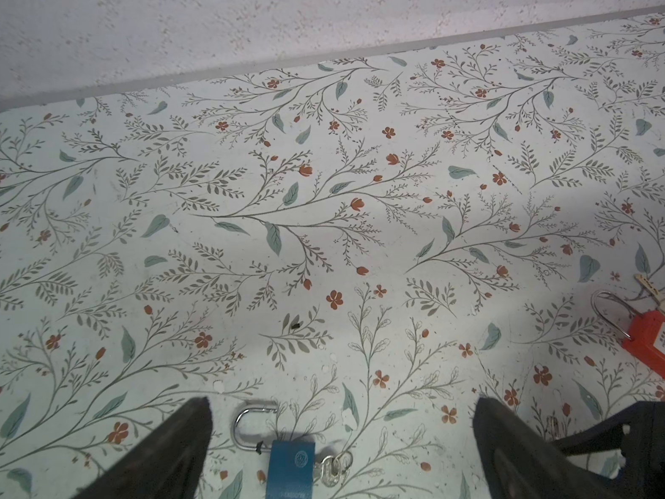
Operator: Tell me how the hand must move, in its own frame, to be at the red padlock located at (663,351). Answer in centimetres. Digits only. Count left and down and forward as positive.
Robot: (-28.0, 9.4, 11.8)
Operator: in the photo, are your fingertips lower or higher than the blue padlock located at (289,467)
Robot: Higher
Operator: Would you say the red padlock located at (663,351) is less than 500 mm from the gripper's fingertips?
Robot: Yes
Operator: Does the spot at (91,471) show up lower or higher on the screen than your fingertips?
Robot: Lower
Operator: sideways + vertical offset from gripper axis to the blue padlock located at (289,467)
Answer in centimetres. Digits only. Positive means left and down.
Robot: (3.8, 14.8)
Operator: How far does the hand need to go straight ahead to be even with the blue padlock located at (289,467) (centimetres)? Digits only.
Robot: 6.3
